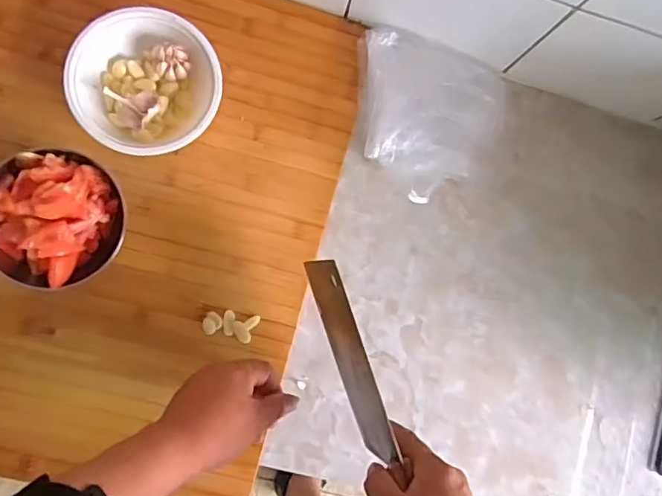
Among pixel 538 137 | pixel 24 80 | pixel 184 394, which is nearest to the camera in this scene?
pixel 184 394

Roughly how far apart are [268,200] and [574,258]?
382mm

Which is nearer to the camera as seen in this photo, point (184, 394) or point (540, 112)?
point (184, 394)

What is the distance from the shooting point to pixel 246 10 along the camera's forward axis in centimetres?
60.3

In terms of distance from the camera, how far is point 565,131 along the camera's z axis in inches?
25.58

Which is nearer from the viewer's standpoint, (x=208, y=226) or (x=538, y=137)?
(x=208, y=226)

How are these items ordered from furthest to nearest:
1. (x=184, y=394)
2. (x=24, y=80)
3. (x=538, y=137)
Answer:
1. (x=538, y=137)
2. (x=24, y=80)
3. (x=184, y=394)

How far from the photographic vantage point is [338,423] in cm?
60.5

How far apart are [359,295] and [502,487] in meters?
0.283

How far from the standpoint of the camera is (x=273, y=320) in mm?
582

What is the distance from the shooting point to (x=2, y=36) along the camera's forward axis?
570mm

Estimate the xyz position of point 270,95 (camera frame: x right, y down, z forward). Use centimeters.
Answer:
(-6.8, -17.2, 60.1)

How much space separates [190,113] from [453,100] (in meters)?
0.287

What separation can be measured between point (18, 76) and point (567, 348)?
27.33 inches

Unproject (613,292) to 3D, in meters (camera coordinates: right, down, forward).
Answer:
(0.355, 0.056, 0.665)

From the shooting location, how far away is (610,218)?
2.174 ft

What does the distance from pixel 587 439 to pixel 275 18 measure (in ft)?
2.041

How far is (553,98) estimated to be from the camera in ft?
2.118

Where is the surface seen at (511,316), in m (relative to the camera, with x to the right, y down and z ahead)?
(0.217, 0.082, 0.639)

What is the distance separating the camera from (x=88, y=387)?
1.976 ft

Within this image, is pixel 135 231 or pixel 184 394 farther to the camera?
pixel 135 231

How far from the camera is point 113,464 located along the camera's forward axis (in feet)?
1.252

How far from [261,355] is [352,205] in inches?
7.68
